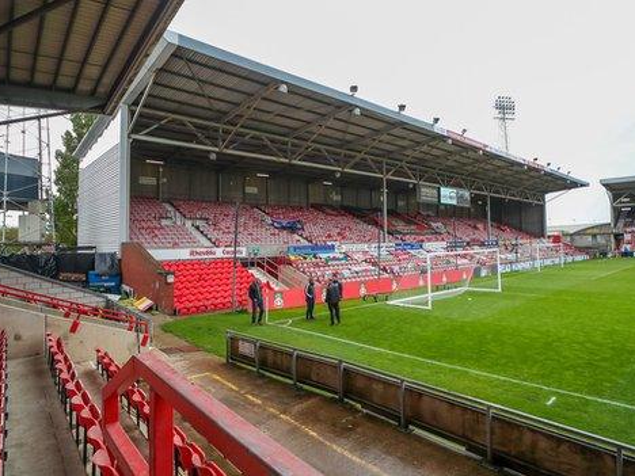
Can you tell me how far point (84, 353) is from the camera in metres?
11.3

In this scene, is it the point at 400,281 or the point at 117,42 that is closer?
the point at 117,42

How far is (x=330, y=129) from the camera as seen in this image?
28214mm

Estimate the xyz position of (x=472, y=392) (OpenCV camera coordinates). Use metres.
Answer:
(3.25, 3.25, 9.44)

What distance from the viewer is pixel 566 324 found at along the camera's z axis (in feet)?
54.2

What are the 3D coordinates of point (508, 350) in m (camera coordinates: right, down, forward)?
(5.45, 3.23, 12.95)

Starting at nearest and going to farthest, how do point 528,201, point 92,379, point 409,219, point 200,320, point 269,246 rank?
point 92,379
point 200,320
point 269,246
point 409,219
point 528,201

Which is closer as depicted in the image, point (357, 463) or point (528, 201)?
point (357, 463)

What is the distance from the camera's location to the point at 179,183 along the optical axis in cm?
3317

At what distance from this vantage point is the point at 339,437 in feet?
24.5

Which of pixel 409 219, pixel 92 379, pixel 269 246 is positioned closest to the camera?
pixel 92 379

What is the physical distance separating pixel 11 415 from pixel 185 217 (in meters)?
24.1

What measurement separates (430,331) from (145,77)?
51.9 feet

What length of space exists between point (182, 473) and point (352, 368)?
13.9ft

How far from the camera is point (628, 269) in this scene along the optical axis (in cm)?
4113

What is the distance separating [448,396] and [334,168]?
2628 cm

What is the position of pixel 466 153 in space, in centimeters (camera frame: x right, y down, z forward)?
(1268, -723, 3850)

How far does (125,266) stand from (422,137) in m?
21.9

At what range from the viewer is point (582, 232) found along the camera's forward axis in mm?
75367

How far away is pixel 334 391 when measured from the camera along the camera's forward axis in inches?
361

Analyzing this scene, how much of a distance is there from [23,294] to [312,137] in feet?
63.4

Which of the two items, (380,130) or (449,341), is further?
(380,130)

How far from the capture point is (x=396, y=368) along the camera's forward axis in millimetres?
11234
